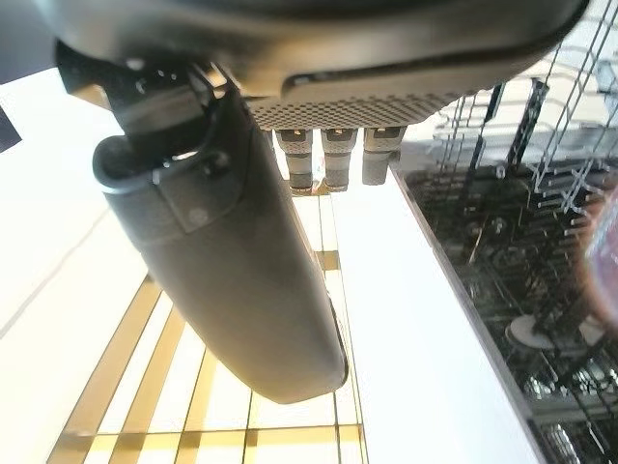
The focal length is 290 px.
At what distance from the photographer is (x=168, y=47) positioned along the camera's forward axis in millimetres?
42

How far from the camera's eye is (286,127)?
0.302ft

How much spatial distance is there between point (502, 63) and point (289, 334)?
0.201 feet

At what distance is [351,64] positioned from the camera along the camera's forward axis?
0.151 feet

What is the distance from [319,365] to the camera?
70mm

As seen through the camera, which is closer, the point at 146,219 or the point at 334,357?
the point at 146,219

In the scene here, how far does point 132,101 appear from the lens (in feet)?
0.148

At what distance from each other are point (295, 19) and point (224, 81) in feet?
0.060

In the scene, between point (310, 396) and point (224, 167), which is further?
point (310, 396)

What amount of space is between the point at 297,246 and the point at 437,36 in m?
0.040

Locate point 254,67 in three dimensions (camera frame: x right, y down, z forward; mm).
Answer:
(-9, -28, 47)

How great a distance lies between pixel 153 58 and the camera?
43mm

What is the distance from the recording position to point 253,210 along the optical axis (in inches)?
2.02

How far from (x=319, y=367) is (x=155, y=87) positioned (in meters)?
0.064

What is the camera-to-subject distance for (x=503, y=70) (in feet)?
0.154

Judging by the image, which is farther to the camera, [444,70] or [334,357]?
[334,357]

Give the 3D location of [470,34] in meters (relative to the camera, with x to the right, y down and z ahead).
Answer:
(0.022, -0.028, 0.040)

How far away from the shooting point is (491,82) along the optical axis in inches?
2.05

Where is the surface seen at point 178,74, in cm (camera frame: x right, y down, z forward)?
(-2.0, -2.5, 4.5)

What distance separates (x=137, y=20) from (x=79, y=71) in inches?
0.56

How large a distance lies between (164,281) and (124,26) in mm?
40
